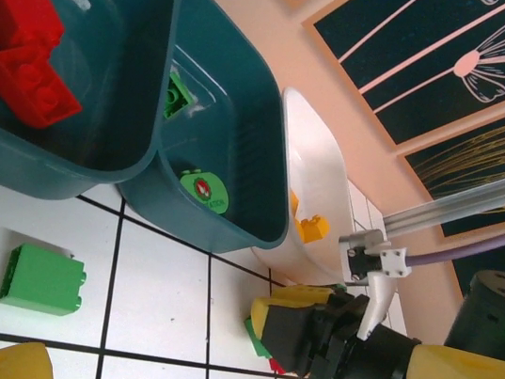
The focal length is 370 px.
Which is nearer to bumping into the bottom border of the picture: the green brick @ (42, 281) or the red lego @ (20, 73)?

The green brick.

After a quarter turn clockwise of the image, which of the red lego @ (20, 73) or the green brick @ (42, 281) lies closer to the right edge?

The red lego.

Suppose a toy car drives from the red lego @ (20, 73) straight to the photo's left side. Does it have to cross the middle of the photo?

No.

